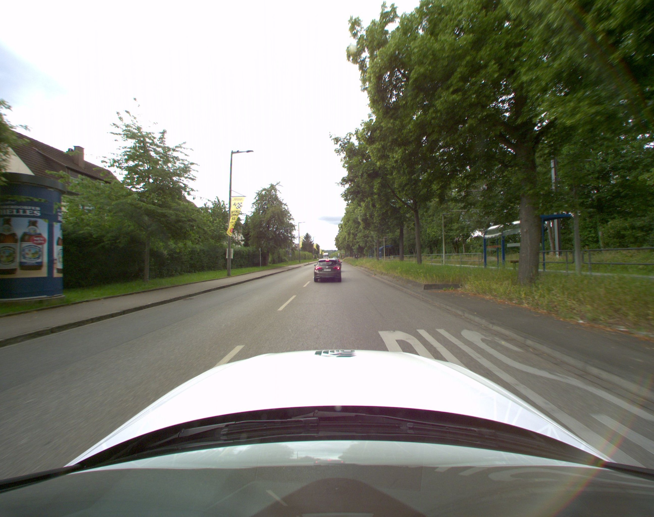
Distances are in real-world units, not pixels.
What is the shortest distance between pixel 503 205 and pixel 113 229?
17.2 m

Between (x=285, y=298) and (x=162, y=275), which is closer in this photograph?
(x=285, y=298)

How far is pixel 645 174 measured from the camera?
15.8 metres

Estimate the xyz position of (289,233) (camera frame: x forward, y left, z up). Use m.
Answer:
(39.92, 6.93, 3.75)

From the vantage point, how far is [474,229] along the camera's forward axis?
117ft

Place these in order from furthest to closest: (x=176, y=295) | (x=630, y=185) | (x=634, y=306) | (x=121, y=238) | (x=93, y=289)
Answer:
(x=630, y=185) → (x=121, y=238) → (x=93, y=289) → (x=176, y=295) → (x=634, y=306)

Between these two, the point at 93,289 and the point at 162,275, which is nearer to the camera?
the point at 93,289

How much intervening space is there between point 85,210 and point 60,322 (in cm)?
991

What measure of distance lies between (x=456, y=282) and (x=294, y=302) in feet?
23.3

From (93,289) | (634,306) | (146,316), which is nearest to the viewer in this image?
(634,306)

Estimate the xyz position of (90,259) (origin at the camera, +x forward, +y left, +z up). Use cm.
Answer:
(1256, 1239, -10)

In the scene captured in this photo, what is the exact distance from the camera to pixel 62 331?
19.3ft

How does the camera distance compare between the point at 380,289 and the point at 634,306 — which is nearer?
the point at 634,306

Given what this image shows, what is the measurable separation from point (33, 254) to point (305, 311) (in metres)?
8.82

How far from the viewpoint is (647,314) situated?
4251mm

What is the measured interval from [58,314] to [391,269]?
15.4 m

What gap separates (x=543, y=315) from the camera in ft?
18.5

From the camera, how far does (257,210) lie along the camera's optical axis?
38.9 metres

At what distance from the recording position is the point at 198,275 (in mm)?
20055

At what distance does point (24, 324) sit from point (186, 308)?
3559mm

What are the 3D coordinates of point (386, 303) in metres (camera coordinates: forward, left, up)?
(8.17, -1.82, -1.52)

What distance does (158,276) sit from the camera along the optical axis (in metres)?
17.7

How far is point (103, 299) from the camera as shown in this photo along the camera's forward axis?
961 centimetres
